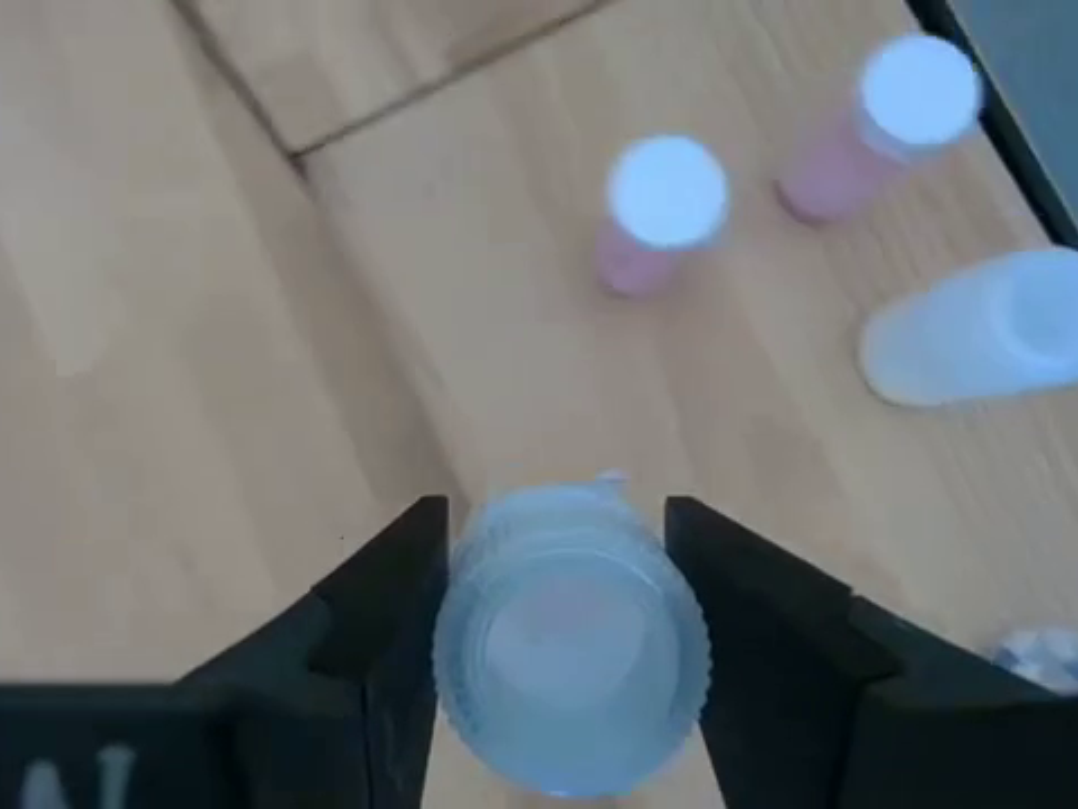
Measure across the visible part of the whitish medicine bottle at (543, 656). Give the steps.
Physical span: about 3.2 cm
Edge pixels: (449, 718), (679, 569)
Span in pixels = sqrt((679 - 449)^2 + (718 - 569)^2) = 274 px
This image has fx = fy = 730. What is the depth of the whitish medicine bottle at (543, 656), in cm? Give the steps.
Depth = focal length * physical span / span in pixels = 730 * 3.2 / 274 = 8.5 cm
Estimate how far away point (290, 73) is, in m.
0.29
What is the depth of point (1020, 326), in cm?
16.3
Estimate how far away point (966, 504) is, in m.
0.21
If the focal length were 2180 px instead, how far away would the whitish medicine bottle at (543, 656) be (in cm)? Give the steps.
Depth = focal length * physical span / span in pixels = 2180 * 3.2 / 274 = 25.5 cm
